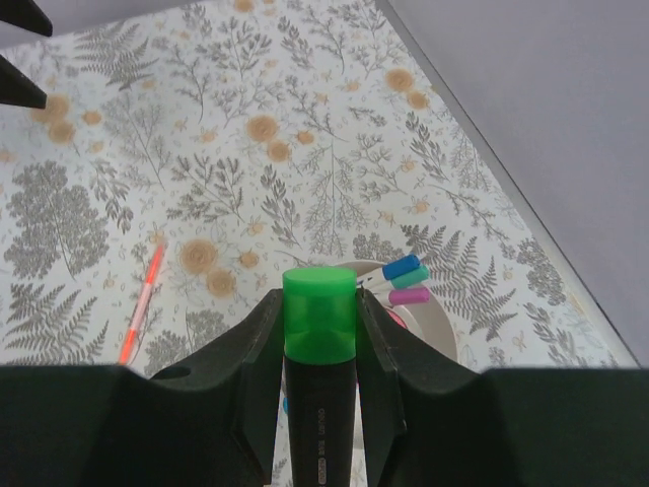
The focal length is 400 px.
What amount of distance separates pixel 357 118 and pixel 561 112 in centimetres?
23.2

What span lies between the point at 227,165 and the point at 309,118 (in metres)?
0.123

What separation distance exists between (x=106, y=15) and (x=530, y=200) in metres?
0.645

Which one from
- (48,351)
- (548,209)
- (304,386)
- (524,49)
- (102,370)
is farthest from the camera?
(548,209)

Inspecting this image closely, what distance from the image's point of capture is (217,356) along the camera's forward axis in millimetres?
85

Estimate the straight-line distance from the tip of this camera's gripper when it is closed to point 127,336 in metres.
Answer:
0.318

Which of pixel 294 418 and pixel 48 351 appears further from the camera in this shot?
pixel 48 351

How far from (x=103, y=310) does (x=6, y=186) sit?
0.647 ft

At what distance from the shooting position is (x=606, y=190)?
0.407 meters

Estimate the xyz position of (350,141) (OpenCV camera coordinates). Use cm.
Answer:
(3.2, -13.4, 50.2)

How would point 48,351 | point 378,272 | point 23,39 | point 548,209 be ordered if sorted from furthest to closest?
point 23,39
point 548,209
point 48,351
point 378,272

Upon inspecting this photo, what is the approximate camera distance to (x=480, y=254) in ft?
1.498

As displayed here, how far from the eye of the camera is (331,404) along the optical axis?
0.136 metres

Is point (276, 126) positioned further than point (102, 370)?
Yes

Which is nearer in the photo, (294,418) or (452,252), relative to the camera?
(294,418)

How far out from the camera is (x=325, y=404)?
13.5cm

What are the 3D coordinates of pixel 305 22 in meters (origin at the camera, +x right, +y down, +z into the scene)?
(-0.028, -0.326, 0.574)

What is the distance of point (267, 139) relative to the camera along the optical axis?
0.495 meters

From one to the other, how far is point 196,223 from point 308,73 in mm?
259

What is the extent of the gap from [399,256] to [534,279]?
0.157m

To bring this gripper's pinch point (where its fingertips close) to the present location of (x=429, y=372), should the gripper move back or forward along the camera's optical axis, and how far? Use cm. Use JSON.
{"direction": "back", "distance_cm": 7.5}

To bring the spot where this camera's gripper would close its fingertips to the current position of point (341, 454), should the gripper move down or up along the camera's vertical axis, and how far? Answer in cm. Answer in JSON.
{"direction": "down", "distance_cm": 5.5}

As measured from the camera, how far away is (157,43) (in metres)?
0.542

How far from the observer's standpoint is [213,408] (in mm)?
48

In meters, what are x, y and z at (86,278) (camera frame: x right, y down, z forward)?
(-0.251, 0.032, 0.416)

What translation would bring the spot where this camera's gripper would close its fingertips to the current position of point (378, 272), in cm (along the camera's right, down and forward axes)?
(4.7, 0.2, 19.2)

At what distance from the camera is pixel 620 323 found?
448 millimetres
